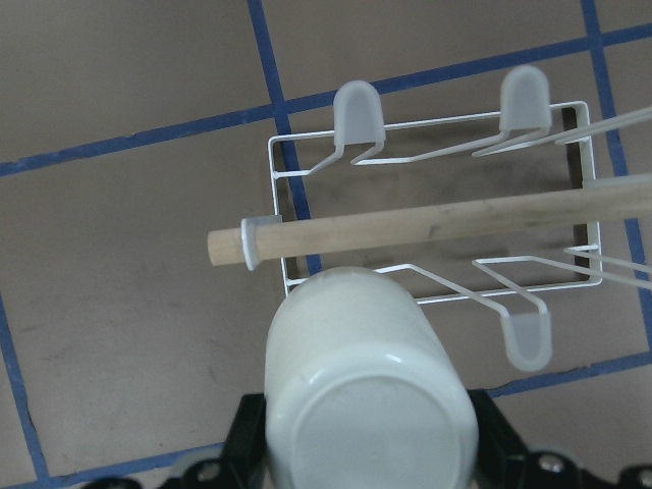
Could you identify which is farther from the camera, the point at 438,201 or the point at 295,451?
the point at 438,201

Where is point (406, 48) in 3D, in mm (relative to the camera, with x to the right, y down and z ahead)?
(57, -142, 344)

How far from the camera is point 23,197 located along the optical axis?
1.142ft

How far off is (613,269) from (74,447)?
429 millimetres

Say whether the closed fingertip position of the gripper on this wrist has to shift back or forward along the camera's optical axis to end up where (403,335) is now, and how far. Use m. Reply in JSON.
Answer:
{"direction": "back", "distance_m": 0.018}

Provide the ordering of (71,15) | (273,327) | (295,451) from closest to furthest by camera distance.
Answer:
(295,451)
(273,327)
(71,15)

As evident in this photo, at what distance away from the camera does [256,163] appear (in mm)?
348

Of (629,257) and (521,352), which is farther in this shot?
(629,257)

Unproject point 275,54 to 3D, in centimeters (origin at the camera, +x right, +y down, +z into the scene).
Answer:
(-3.8, -13.8, 34.4)

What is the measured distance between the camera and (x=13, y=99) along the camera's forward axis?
344mm

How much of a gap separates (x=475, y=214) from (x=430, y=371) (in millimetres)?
71

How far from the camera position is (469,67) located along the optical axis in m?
0.344

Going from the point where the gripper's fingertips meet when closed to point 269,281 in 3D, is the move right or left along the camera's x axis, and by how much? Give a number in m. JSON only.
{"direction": "left", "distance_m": 0.056}

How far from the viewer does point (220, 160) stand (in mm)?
348

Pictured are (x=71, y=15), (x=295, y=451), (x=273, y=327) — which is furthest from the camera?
(x=71, y=15)

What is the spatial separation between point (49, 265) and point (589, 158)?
40.4 cm

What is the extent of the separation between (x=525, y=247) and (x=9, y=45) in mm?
406

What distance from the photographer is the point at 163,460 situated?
36.0cm

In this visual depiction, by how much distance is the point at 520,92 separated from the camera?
19.2 cm

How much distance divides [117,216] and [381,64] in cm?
22.3

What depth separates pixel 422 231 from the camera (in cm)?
17.7

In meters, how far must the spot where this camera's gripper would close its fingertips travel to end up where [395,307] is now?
0.038

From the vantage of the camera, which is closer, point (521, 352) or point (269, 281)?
point (521, 352)

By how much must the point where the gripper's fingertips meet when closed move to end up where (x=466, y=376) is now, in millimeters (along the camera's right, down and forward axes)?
(92, 42, 198)

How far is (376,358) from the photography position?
13.1cm

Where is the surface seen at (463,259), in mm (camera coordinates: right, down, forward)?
(100, 11, 352)

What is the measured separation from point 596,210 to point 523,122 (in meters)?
0.045
